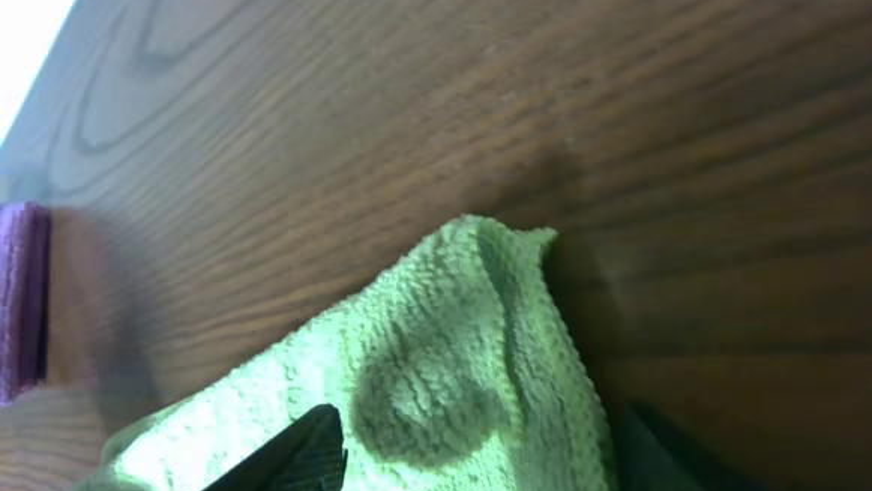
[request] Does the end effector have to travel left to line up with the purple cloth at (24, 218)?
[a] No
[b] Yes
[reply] [b] Yes
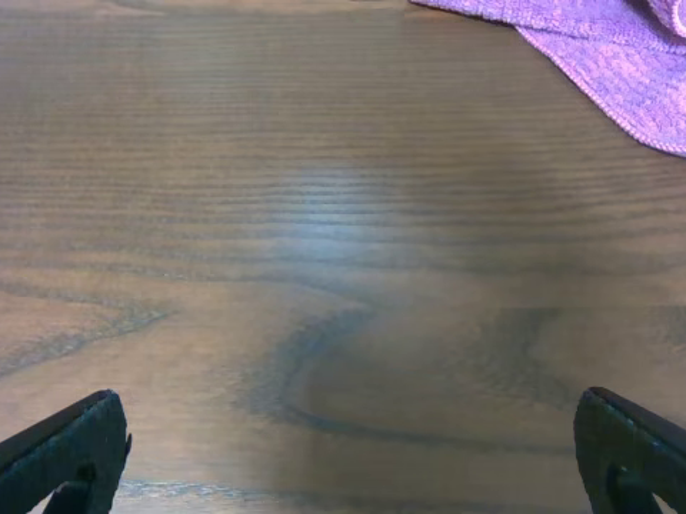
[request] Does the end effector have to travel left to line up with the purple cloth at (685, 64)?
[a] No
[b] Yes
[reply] [a] No
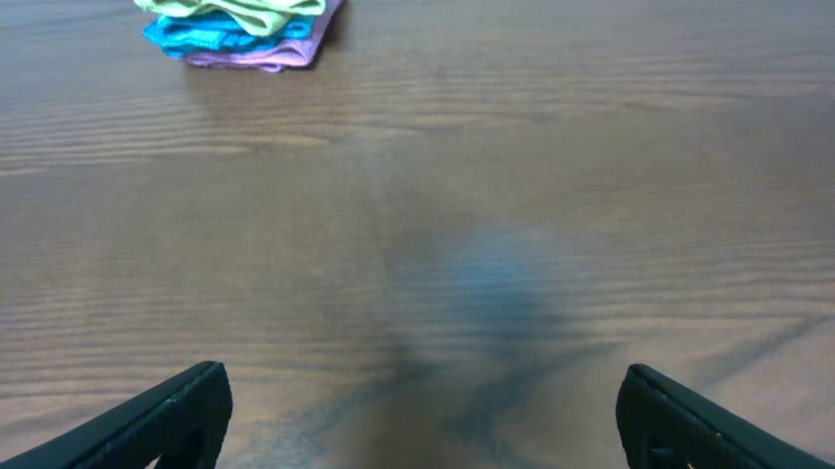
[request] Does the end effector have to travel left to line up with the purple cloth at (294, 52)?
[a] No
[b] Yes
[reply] [b] Yes
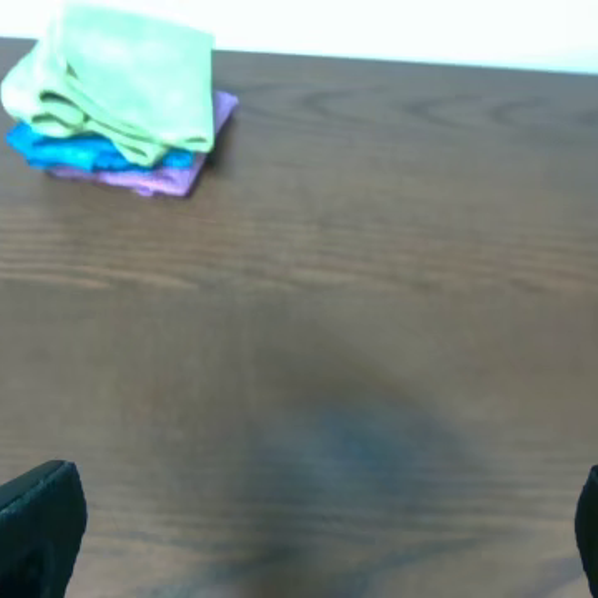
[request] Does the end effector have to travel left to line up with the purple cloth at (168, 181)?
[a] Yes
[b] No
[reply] [a] Yes
